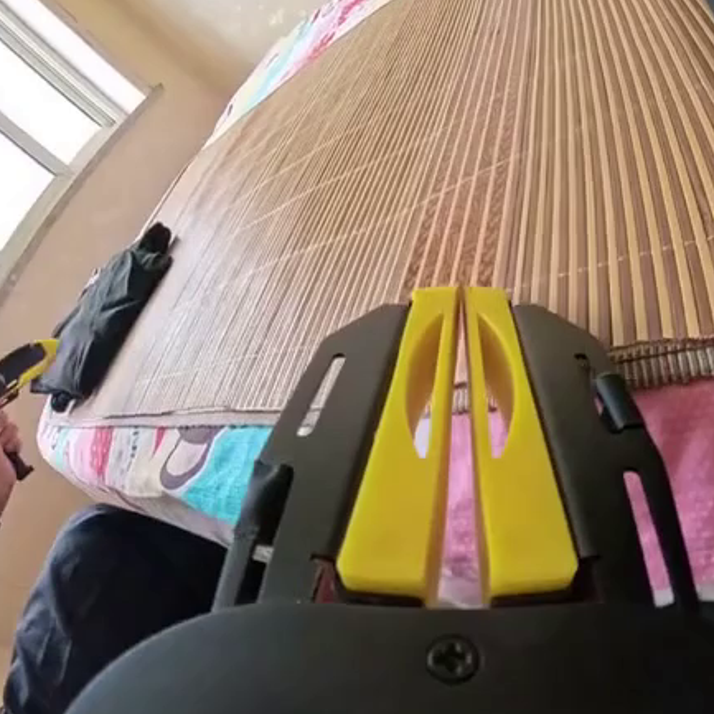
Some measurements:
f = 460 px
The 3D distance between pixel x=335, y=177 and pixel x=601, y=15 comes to 24.9 centimetres.
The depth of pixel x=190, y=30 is 160.5 centimetres.
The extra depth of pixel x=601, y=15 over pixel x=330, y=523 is 15.5 centimetres.
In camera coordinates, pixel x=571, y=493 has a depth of 6.6 centimetres.
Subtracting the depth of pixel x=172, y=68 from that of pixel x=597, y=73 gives -146.4 centimetres.
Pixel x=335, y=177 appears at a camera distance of 38.3 centimetres.
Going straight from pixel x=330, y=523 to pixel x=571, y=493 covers 3.8 centimetres.
